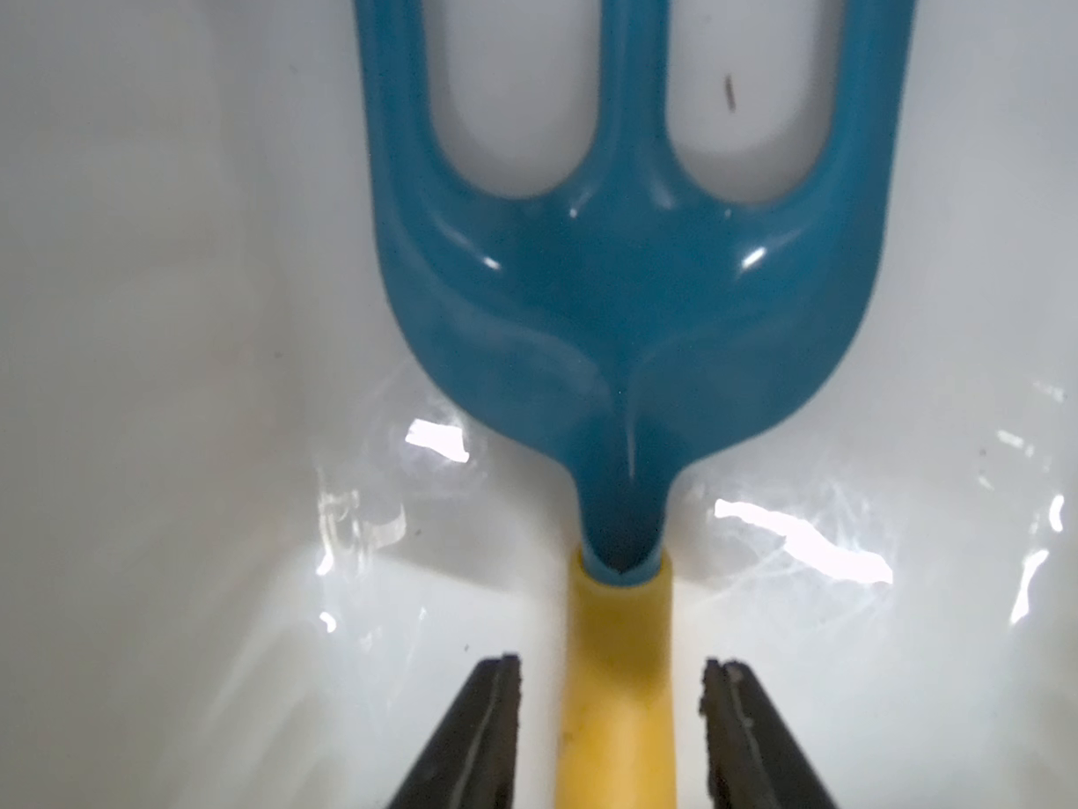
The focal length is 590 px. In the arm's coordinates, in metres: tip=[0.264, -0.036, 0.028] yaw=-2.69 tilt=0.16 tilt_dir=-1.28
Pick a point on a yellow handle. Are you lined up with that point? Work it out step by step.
Yellow handle: pixel (614, 793)
Spot straight below the gripper: (606, 650)
Gap right in the picture ≈ 0.001 m
Gap up in the picture ≈ -0.021 m
Picture right, in the arm's axes = (cos(yaw), sin(yaw)) = (cos(-2.69), sin(-2.69)) = (-0.900, -0.436)
Picture up, in the arm's axes = (-sin(yaw), cos(yaw)) = (0.436, -0.900)
Move = gap right × picture right + gap up × picture up = 0.001 × (-0.900, -0.436) + (-0.021) × (0.436, -0.900) = (-0.010, 0.018) m
New position = tip + move = (0.264, -0.036) + (-0.010, 0.018) = (0.254, -0.018) m
Length of the move = √((-0.010)² + 0.018²) = 0.021 m
Lined up (within 0.02 m)? 0.021 ≥ 0.02, so no
